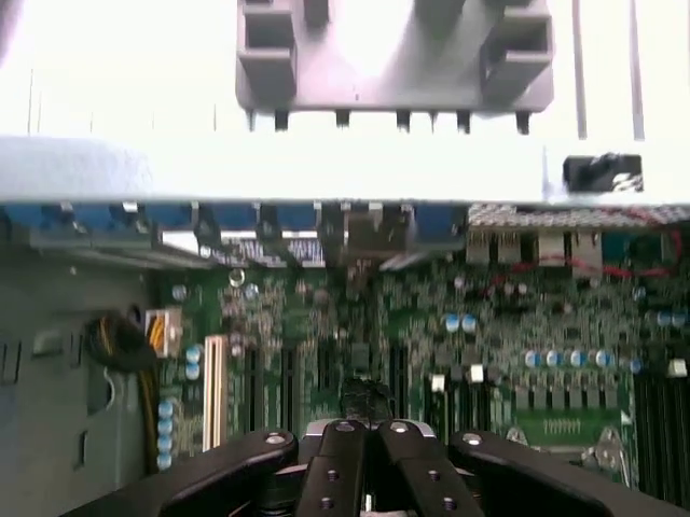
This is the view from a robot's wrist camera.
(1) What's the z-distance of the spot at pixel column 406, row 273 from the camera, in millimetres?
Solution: 248
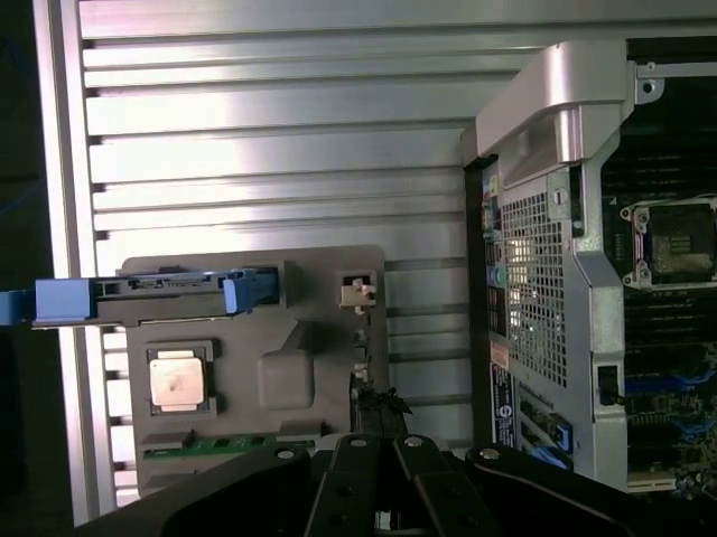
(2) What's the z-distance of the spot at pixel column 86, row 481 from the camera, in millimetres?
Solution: 377
